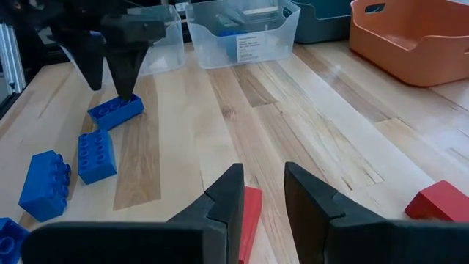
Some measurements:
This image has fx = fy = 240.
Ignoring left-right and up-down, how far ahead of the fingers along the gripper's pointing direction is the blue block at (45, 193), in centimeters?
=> 8.1 cm
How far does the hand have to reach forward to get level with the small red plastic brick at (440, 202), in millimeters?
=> 57 mm
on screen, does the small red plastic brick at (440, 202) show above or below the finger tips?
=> below
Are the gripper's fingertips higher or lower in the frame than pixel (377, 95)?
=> lower
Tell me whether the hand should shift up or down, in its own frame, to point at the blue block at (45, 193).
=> down
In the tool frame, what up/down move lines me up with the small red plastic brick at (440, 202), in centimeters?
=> 5.8 cm down
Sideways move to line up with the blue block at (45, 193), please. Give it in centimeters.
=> 18.3 cm to the left
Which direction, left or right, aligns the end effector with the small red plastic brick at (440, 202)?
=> right
